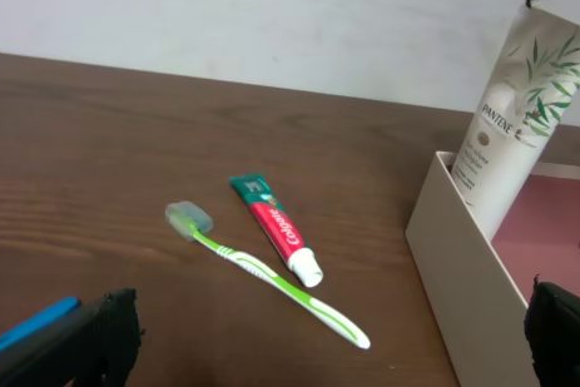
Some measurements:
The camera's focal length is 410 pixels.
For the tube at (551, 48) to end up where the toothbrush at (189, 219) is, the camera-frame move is 24.1 centimeters to the left, 11.3 centimeters down and 8.8 centimeters forward.
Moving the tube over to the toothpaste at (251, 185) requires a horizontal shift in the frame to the left.
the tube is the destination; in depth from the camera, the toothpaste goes closer
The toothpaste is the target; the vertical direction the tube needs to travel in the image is down.
